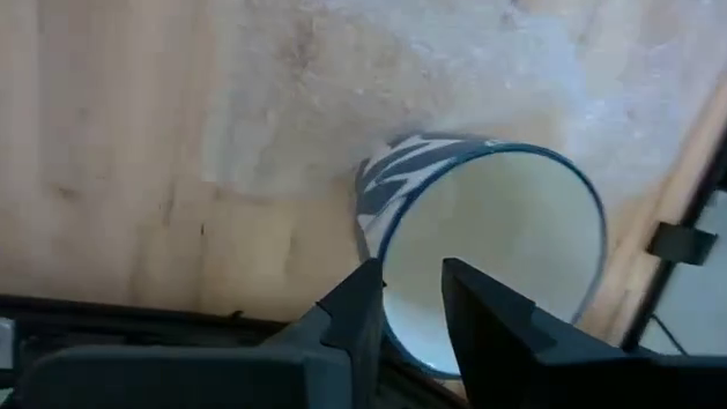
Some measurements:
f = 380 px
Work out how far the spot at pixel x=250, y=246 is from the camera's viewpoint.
I'd say 21.0 cm.

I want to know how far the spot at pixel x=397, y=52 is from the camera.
That's 18.9 cm.

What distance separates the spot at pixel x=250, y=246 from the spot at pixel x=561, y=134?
19.2 cm or so.

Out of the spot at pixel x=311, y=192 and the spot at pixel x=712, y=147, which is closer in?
The spot at pixel x=311, y=192, it seems.

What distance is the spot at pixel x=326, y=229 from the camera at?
It's 21.4 cm away.

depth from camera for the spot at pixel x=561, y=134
Estimated at 21.9 cm.

